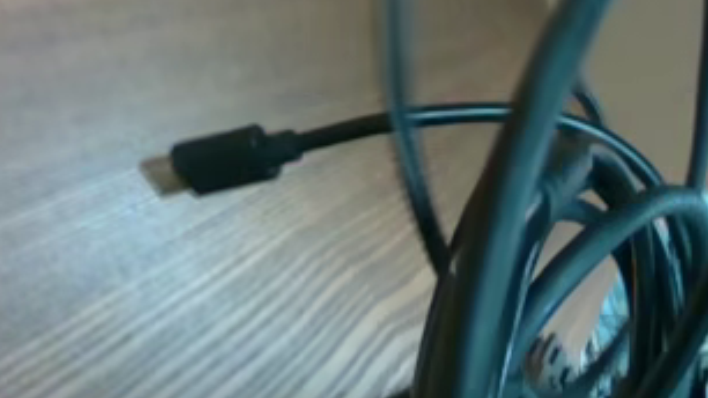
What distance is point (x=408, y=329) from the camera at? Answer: 49.1 centimetres
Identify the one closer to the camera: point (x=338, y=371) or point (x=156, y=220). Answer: point (x=156, y=220)
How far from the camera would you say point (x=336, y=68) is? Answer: 51.8 centimetres
